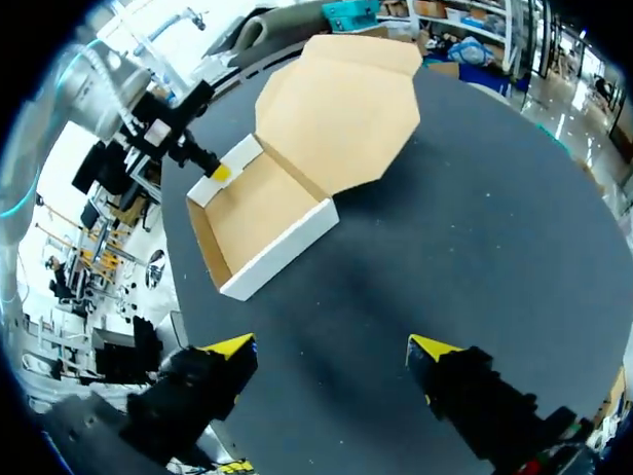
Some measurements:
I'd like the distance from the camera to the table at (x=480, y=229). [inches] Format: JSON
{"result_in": 7.0}

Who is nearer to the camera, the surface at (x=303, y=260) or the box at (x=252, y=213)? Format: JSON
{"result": "surface at (x=303, y=260)"}

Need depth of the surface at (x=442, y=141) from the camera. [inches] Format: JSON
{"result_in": 9.5}

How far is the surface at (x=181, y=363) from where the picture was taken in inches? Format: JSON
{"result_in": 2.3}

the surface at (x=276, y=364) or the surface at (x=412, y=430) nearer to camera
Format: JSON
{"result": "surface at (x=412, y=430)"}

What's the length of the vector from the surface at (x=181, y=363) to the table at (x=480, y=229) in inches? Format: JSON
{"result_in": 10.2}

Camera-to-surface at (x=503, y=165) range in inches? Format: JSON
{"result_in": 7.8}

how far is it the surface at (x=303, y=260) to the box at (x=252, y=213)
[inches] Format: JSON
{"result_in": 4.2}

